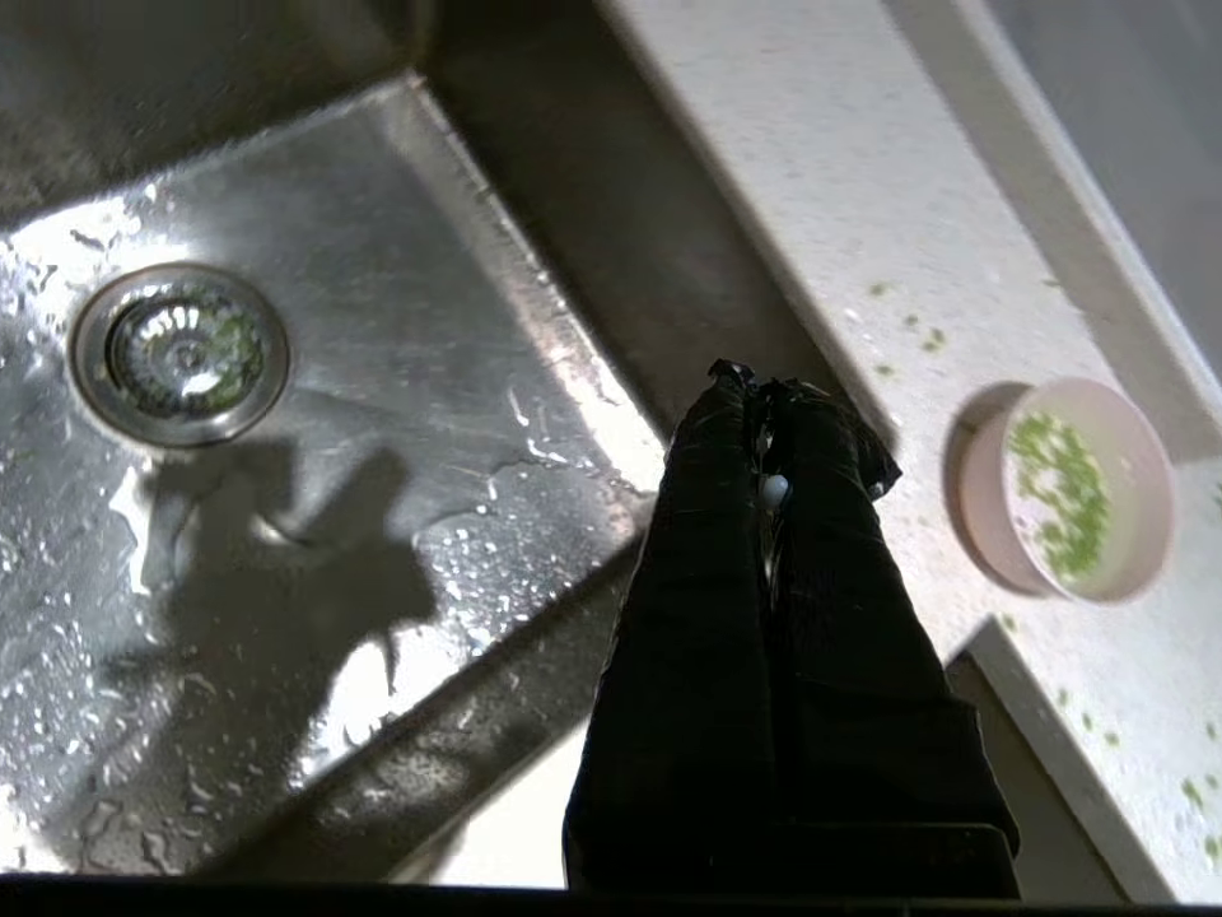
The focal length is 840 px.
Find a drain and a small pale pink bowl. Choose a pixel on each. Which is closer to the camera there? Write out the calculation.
Drain: at (178, 335), depth ≈ 51.4 cm
Small pale pink bowl: at (1083, 403), depth ≈ 45.0 cm
Comparison: 45.0 < 51.4
Answer: small pale pink bowl
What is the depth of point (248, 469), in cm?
52.2
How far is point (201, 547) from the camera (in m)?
0.507
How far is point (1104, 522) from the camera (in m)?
0.464
